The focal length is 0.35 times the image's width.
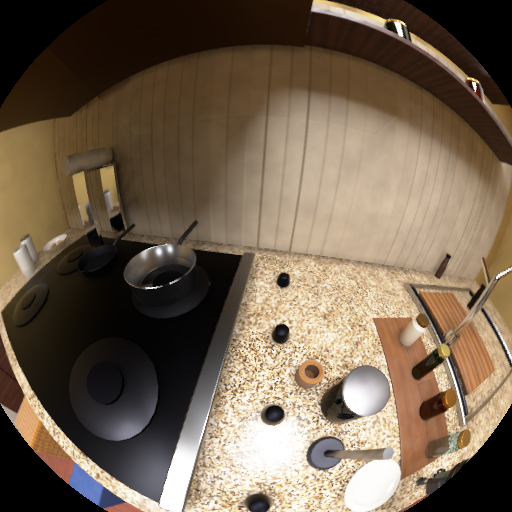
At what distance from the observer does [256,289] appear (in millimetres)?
649

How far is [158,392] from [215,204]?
0.755 metres

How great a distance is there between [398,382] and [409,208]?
77.1 centimetres

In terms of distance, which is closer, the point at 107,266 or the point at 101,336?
the point at 101,336

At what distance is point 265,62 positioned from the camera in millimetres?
410

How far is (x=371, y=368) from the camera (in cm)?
26.1

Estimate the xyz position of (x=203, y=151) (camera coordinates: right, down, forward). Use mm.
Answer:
(-229, -456, 663)

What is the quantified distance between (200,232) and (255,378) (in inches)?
28.64

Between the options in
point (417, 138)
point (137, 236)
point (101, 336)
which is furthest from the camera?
point (137, 236)

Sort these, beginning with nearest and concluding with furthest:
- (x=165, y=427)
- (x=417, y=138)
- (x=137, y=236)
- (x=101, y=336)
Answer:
(x=165, y=427) < (x=101, y=336) < (x=417, y=138) < (x=137, y=236)

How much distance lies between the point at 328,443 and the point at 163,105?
1.294 m

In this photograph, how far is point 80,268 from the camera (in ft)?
1.846

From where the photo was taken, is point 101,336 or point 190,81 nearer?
point 101,336

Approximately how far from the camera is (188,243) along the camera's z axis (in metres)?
0.902

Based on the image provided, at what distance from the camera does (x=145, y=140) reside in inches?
25.19

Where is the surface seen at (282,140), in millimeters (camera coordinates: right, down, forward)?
(106, -460, 602)

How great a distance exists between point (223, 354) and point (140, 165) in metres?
0.949

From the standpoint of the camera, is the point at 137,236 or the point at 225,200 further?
the point at 137,236

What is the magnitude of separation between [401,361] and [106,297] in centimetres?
105.2

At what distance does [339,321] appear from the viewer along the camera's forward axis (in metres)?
0.529

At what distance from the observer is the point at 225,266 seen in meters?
0.714

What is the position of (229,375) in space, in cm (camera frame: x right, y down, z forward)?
(-6.6, 29.9, 37.3)

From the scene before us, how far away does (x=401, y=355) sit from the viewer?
38.0 centimetres
